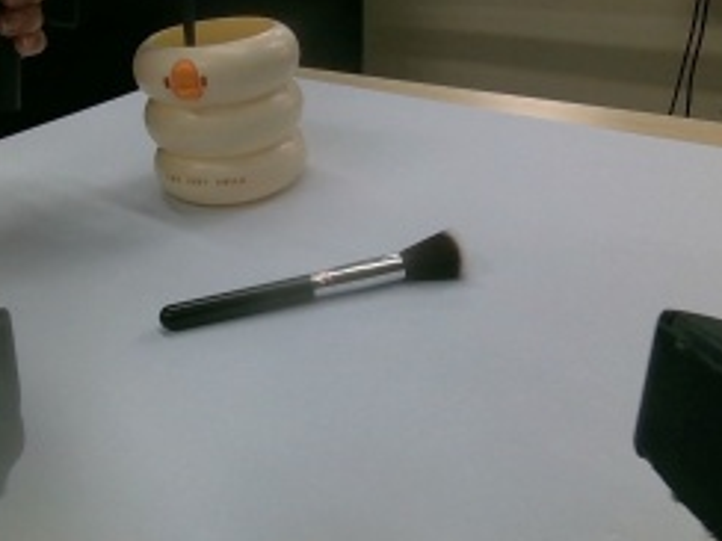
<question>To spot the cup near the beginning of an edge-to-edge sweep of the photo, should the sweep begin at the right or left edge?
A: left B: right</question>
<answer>A</answer>
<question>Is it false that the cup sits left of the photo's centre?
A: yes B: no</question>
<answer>B</answer>
